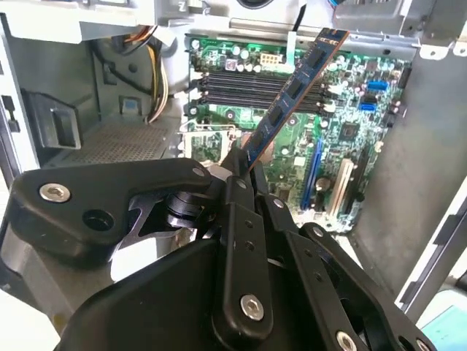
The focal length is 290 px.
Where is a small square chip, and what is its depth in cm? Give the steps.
Location: (349, 131)
Edges: (347, 140), (351, 122)
Span in pixels = √((351 − 347)² + (140 − 122)²) = 18 px
Physical span ≈ 2.2 cm
Distance = focal length × physical span / span in pixels = 290 × 2.2 / 18 = 35.4 cm
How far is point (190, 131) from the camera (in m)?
0.33
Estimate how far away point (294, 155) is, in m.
0.37
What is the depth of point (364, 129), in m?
0.35
